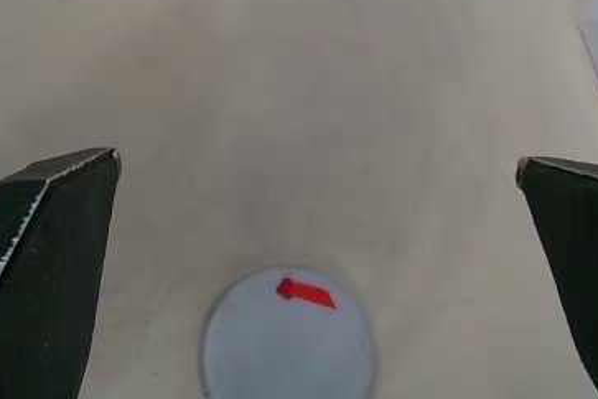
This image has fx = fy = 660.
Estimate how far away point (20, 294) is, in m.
0.066
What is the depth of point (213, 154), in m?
0.213
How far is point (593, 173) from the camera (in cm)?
8.6
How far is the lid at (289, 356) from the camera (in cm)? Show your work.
True span ≈ 5.3 cm
Edges: (202, 330), (373, 381)
Apparent span = √((373 − 202)² + (381 − 330)²) = 178 px
Depth = focal length × true span ÷ apparent span = 660 × 5.3 ÷ 178 = 19.7 cm
